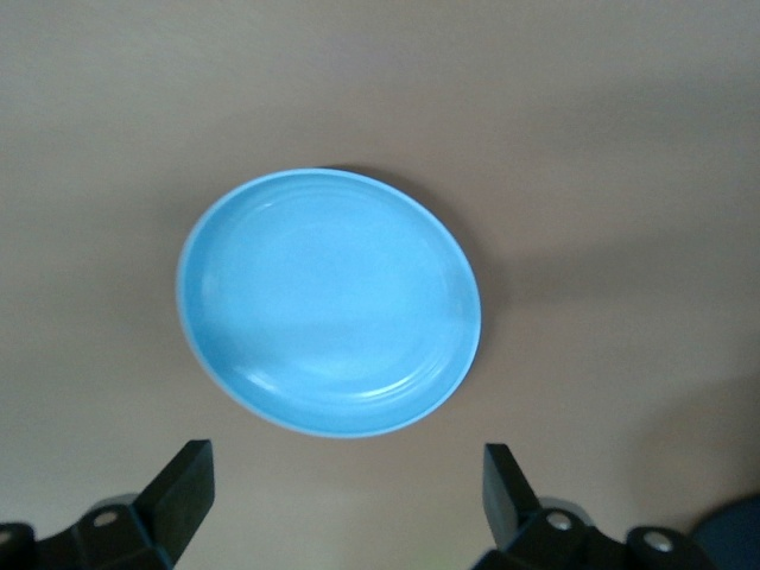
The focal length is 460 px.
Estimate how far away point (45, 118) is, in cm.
28.8
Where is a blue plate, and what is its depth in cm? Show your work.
Location: (328, 302)
Opposite edges: (178, 302), (479, 302)
Size in the image = 479 - 178 = 301 px
True size: about 19.9 cm
Depth = focal length * true size / size in the image = 460 * 19.9 / 301 = 30.4 cm
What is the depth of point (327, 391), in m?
0.348
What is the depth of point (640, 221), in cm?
27.8
